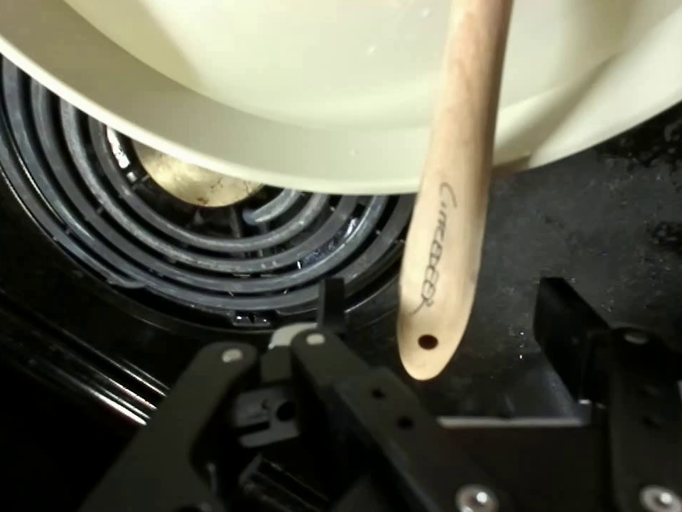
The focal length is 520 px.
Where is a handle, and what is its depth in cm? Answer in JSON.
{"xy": [444, 240], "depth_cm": 13.5}
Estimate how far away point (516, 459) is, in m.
0.087
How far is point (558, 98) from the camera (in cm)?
15.4
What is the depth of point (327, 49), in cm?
17.8
